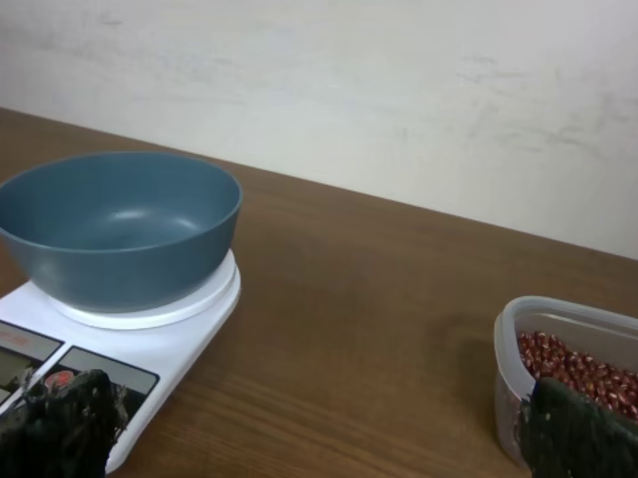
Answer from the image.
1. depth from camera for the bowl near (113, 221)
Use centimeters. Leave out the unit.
38.1
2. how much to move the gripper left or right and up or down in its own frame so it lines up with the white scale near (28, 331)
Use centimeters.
left 20.4; down 10.9
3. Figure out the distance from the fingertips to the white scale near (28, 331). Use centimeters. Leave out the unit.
28.6
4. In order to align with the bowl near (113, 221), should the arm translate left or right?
left
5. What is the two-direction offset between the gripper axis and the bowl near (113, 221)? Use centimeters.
left 18.9; down 7.3
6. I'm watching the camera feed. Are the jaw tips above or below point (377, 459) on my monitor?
above
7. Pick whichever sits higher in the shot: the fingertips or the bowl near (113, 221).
the bowl near (113, 221)
